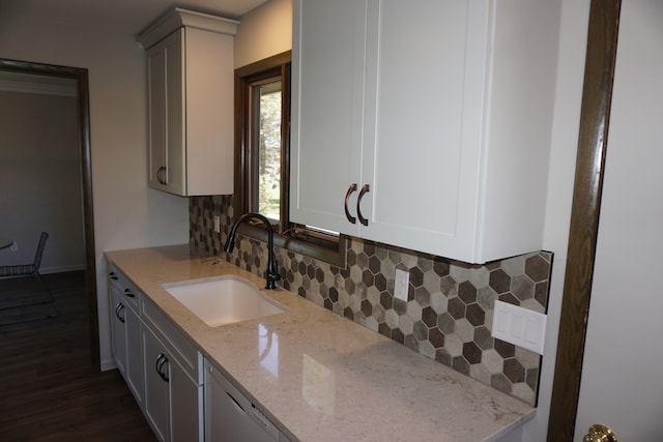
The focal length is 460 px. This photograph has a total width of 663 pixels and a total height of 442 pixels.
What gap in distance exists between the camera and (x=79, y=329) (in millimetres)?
3881

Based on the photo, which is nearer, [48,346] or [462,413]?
[462,413]

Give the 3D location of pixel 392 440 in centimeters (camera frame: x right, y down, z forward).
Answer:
(14, 52, 109)

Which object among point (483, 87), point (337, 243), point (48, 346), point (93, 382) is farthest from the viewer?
point (48, 346)

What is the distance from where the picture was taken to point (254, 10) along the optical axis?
2395 millimetres

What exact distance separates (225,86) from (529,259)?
200 centimetres

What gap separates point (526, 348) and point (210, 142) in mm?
1989

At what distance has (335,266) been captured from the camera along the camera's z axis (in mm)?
1956

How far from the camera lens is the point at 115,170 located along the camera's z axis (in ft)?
9.93

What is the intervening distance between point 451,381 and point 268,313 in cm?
105

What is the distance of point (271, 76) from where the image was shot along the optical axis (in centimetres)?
238

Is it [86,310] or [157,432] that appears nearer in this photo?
[157,432]

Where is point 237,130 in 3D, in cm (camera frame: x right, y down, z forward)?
(-54, -52, 264)

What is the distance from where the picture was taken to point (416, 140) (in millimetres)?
1134

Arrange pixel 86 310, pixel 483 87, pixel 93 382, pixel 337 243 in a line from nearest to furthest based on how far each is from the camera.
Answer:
pixel 483 87, pixel 337 243, pixel 93 382, pixel 86 310

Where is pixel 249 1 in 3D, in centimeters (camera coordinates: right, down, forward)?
(-41, -110, 229)

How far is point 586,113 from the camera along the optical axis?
110 cm

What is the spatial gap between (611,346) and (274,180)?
1781 millimetres

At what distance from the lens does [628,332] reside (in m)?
1.05

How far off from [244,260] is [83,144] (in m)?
1.33

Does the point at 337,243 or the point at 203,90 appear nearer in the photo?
the point at 337,243

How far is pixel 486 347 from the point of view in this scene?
1350 mm

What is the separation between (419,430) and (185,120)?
2.03 meters
